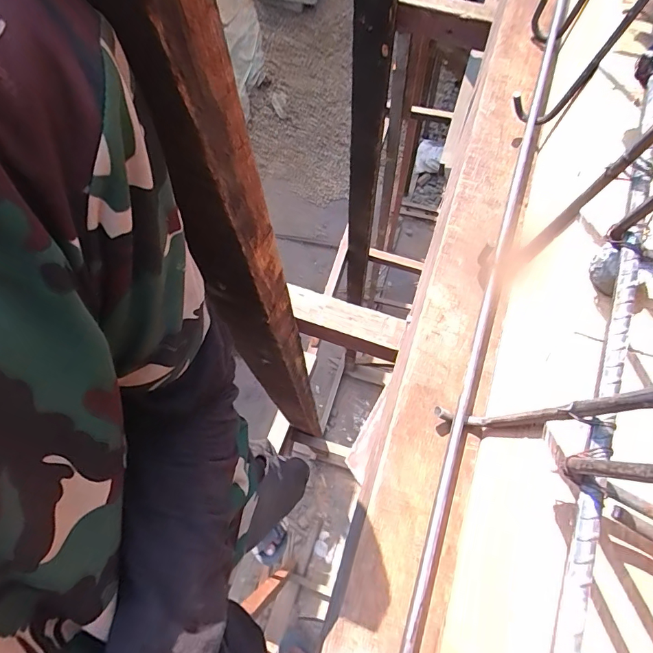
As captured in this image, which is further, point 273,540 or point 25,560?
point 273,540

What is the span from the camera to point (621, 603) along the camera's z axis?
0.767 feet

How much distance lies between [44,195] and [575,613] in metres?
0.268

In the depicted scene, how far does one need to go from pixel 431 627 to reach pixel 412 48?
156.7 cm

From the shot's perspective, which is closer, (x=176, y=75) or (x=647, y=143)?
(x=176, y=75)

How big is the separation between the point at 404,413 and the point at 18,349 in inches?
11.18

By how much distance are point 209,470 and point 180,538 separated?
0.141 feet

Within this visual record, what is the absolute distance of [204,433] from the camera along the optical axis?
0.300 m

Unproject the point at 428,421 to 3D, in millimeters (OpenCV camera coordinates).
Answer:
(88, 81, 365)

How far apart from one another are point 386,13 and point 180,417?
30.25 inches

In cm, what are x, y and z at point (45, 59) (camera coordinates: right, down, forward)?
(-8.3, -7.9, 12.9)

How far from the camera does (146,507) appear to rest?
27.4cm

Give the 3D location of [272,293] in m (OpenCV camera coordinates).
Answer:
(-0.048, -0.030, 0.388)

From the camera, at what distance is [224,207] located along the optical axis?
0.248 m

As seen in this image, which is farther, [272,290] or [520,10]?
[520,10]

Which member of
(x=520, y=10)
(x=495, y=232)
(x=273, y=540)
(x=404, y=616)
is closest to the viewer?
(x=404, y=616)

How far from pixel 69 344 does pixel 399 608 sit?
0.294m

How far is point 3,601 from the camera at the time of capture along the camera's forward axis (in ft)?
0.626

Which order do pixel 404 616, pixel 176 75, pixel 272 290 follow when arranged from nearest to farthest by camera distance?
pixel 176 75 → pixel 404 616 → pixel 272 290

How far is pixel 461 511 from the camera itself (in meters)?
0.343

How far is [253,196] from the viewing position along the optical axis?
0.272 meters

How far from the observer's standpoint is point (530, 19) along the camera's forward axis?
51.7cm

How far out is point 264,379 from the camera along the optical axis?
2.360 ft
